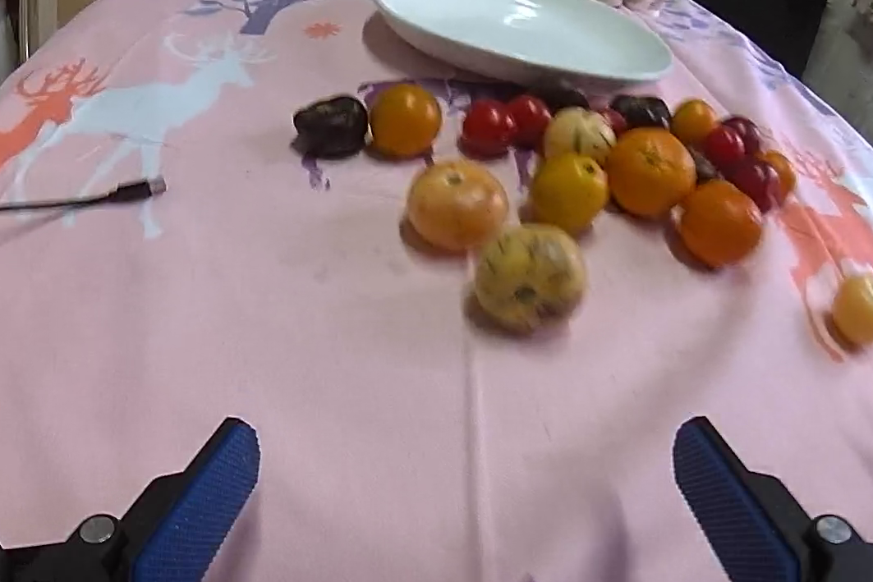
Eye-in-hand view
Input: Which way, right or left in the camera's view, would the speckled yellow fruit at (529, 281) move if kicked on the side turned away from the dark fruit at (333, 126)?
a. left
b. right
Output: a
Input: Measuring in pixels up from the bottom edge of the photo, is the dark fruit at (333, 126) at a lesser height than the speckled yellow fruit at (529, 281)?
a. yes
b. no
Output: b
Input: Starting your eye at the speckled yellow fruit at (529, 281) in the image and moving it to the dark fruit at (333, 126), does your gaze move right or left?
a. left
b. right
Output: a
